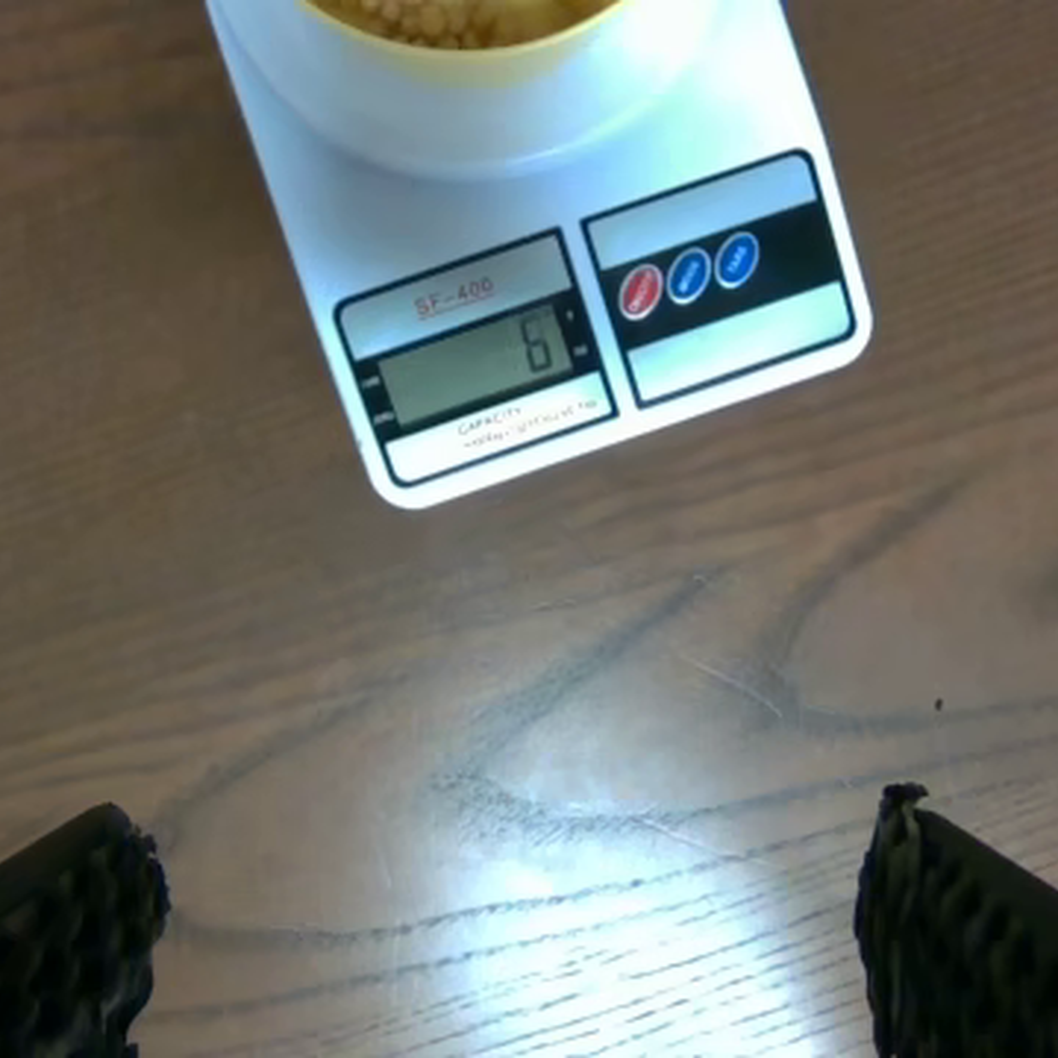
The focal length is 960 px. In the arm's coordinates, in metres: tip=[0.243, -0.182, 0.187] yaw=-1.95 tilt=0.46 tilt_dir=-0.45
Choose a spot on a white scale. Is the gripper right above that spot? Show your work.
White scale: pixel (580, 274)
Where the gripper would land: (486, 640)
Offset right in the picture ≈ 0.025 m
Offset up in the picture ≈ 0.105 m
Picture right, in the arm's axes = (cos(yaw), sin(yaw)) = (cos(-1.95), sin(-1.95)) = (-0.370, -0.929)
Picture up, in the arm's axes = (-sin(yaw), cos(yaw)) = (0.929, -0.370)
Move = offset right × picture right + offset up × picture up = 0.025 × (-0.370, -0.929) + 0.105 × (0.929, -0.370) = (0.088, -0.062) m
Goal = tip + move = (0.243, -0.182) + (0.088, -0.062) = (0.331, -0.244) m
Length of the move = √(0.088² + (-0.062)²) = 0.108 m
Lined up (within 0.02 m)? 0.108 ≥ 0.02, so no
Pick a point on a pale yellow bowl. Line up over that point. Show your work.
Pale yellow bowl: pixel (489, 69)
Where the gripper would land: (486, 640)
Offset right in the picture ≈ -0.001 m
Offset up in the picture ≈ 0.137 m
Picture right, in the arm's axes = (cos(yaw), sin(yaw)) = (cos(-1.95), sin(-1.95)) = (-0.370, -0.929)
Picture up, in the arm's axes = (-sin(yaw), cos(yaw)) = (0.929, -0.370)
Move = offset right × picture right + offset up × picture up = -0.001 × (-0.370, -0.929) + 0.137 × (0.929, -0.370) = (0.128, -0.050) m
Goal = tip + move = (0.243, -0.182) + (0.128, -0.050) = (0.371, -0.232) m
Length of the move = √(0.128² + (-0.050)²) = 0.137 m
Lined up before moving (within 0.02 m)? 0.137 ≥ 0.02, so no
